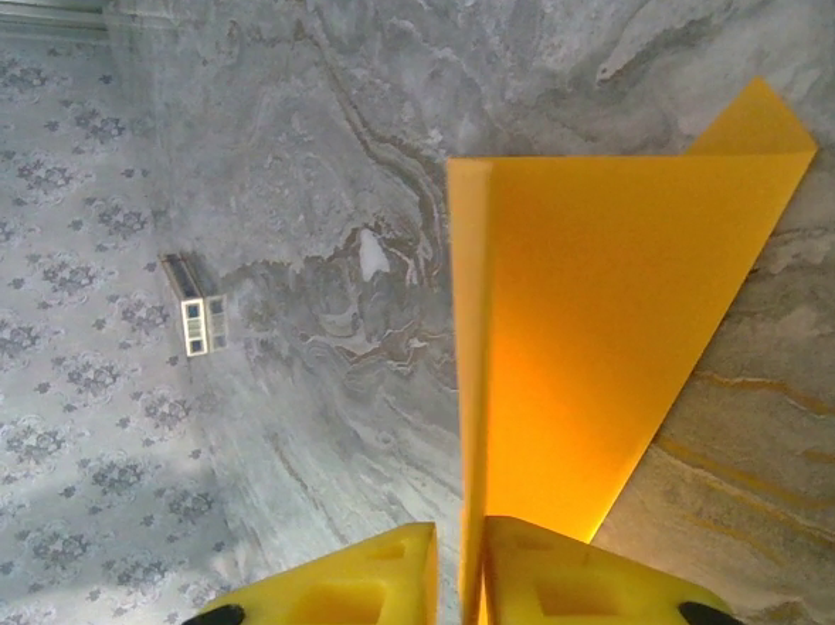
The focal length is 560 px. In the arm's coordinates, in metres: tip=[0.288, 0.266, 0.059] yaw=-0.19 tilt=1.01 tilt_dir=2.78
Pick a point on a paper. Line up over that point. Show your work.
Paper: pixel (603, 265)
Spot straight below the gripper: (608, 481)
Error right in the image ≈ 0.006 m
Error up in the image ≈ 0.046 m
Image right, in the arm's axes = (cos(yaw), sin(yaw)) = (cos(-0.19), sin(-0.19)) = (0.982, -0.189)
Image up, in the arm's axes = (-sin(yaw), cos(yaw)) = (0.189, 0.982)
Move = error right × image right + error up × image up = 0.006 × (0.982, -0.189) + 0.046 × (0.189, 0.982) = (0.015, 0.044) m
Target = tip + move = (0.288, 0.266) + (0.015, 0.044) = (0.303, 0.310) m
Length of the move = √(0.015² + 0.044²) = 0.046 m
Lined up before the move (within 0.02 m)? 0.046 ≥ 0.02, so no
